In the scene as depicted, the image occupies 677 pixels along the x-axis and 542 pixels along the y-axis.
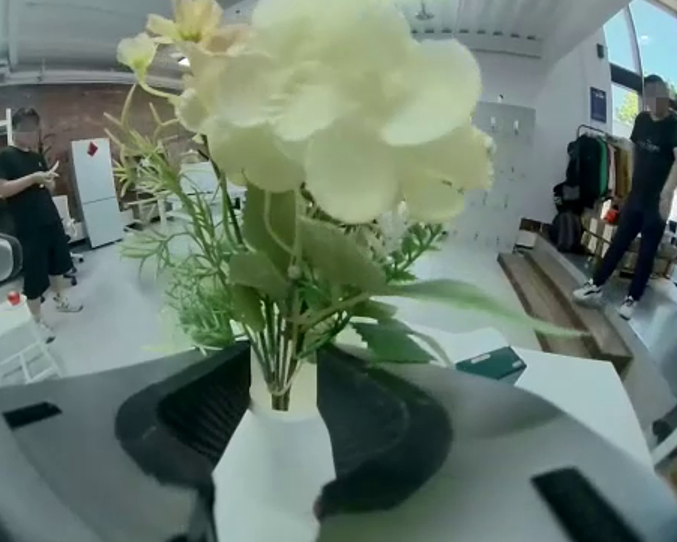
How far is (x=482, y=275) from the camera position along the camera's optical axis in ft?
7.420

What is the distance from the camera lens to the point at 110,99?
1.660m

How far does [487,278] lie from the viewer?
2205 mm

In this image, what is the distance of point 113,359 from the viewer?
0.971 metres

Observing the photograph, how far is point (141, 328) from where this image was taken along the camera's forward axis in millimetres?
1248

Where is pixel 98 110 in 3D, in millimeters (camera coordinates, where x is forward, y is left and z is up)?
(1576, 3396, 2278)

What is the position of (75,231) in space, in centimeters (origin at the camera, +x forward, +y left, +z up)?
(182.6, 363.9, 39.9)

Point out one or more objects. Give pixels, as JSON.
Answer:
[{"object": "white vase", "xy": [285, 395]}]

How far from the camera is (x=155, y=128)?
2.535 metres

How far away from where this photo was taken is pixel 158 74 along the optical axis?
2080mm

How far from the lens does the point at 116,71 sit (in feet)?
5.091
